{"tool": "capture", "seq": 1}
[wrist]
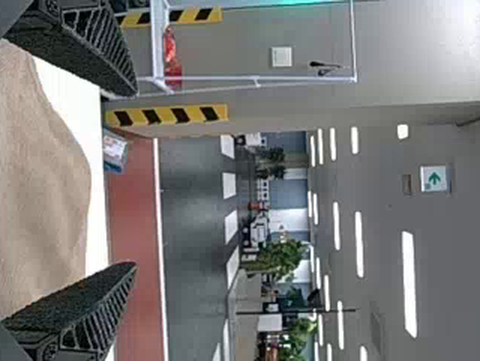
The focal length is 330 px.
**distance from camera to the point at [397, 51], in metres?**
roughly 1.93 m

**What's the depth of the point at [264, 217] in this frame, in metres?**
roughly 10.01 m

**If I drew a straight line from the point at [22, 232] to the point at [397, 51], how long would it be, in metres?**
roughly 2.15 m

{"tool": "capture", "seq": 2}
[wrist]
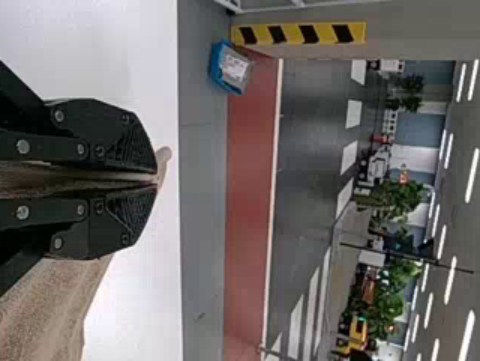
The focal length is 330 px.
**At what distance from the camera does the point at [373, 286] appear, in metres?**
roughly 11.13 m

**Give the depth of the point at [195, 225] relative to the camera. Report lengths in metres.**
roughly 1.97 m

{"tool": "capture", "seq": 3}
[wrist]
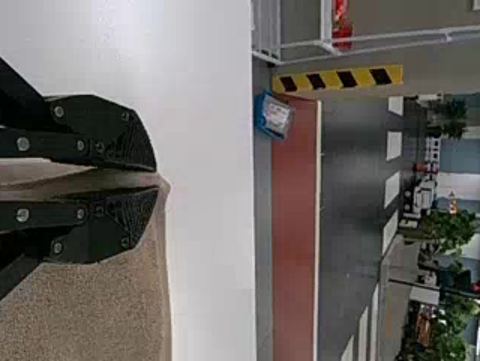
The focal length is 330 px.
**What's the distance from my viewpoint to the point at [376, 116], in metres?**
roughly 4.95 m

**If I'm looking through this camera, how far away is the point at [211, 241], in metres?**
roughly 0.40 m

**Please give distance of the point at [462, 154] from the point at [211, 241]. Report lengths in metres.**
roughly 15.62 m

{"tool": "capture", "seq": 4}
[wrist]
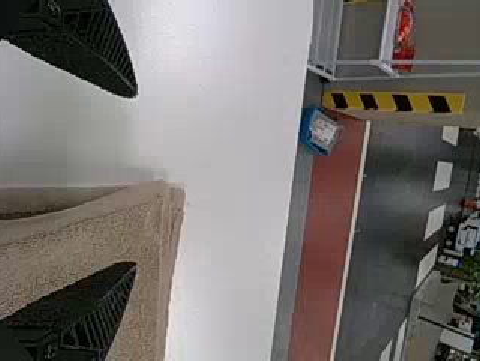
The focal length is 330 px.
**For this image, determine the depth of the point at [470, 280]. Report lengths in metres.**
roughly 6.98 m

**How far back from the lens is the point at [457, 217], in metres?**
roughly 9.27 m

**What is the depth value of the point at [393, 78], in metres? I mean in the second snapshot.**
roughly 13.20 m

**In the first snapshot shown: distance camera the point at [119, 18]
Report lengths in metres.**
roughly 2.15 m

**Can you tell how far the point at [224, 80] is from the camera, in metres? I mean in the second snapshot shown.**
roughly 1.87 m

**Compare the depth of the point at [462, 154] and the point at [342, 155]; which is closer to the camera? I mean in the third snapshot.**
the point at [342, 155]

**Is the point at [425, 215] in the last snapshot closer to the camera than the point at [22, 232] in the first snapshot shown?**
nope

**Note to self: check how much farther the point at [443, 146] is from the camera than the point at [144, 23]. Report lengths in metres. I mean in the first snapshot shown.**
roughly 0.79 m

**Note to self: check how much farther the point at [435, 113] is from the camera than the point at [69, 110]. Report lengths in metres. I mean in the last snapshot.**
roughly 1.44 m

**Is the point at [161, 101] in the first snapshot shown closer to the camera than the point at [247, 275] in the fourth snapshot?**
nope

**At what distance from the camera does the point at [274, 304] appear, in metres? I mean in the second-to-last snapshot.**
roughly 2.40 m

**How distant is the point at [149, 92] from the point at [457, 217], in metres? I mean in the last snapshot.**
roughly 11.27 m

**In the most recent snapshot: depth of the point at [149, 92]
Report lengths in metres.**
roughly 0.26 m

